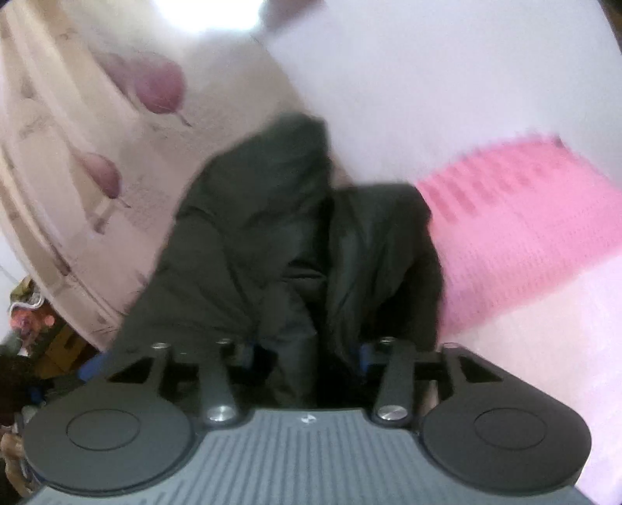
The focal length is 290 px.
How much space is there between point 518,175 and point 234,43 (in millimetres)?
452

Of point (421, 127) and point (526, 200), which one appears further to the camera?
point (421, 127)

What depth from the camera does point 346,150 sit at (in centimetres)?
45.9

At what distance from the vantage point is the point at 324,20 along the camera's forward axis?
0.329 m

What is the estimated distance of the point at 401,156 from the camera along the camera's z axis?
1.428 feet

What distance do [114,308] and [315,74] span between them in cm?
99.8

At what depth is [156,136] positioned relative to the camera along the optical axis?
0.483 metres

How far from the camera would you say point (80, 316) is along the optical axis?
1.017m

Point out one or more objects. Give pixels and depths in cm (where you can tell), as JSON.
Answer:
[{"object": "pink bedcover", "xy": [525, 218], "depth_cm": 21.0}, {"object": "dark garment", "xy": [296, 241]}]

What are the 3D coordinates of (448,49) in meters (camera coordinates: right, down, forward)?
(0.202, -0.300, 0.300)

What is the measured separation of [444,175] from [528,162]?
0.128 meters

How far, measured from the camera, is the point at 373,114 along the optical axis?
407 mm

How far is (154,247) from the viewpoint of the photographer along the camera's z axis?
733 mm

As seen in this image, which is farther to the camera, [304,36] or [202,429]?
[304,36]

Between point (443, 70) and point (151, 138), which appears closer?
point (443, 70)

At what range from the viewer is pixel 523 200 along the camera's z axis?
8.91 inches

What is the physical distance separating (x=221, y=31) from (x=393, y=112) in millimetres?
311

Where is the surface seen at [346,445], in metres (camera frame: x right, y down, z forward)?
(0.008, 0.037, 0.048)
